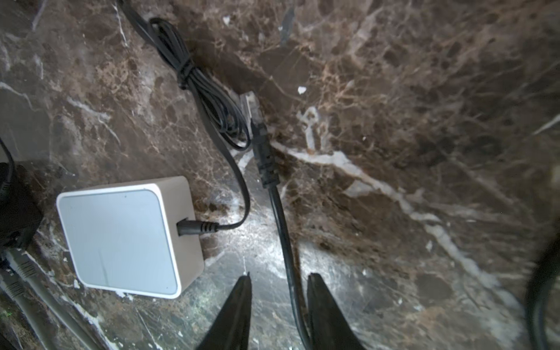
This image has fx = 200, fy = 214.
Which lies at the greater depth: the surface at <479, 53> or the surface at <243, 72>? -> Out of the surface at <479, 53> and the surface at <243, 72>, the one further from the camera is the surface at <243, 72>.
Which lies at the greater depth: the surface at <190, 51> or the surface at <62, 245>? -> Out of the surface at <190, 51> and the surface at <62, 245>, the one further from the camera is the surface at <62, 245>.
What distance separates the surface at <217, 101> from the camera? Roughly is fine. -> The scene depth at the surface at <217, 101> is 109 mm.
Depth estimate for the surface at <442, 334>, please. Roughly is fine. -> The scene depth at the surface at <442, 334> is 100 mm.
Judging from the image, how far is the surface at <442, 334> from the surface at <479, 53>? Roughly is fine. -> distance from the surface at <442, 334> to the surface at <479, 53> is roughly 124 mm
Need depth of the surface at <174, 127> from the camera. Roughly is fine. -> As far as I can tell, the surface at <174, 127> is 128 mm from the camera.
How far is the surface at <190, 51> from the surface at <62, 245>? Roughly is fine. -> The surface at <62, 245> lies at a distance from the surface at <190, 51> of about 221 mm.
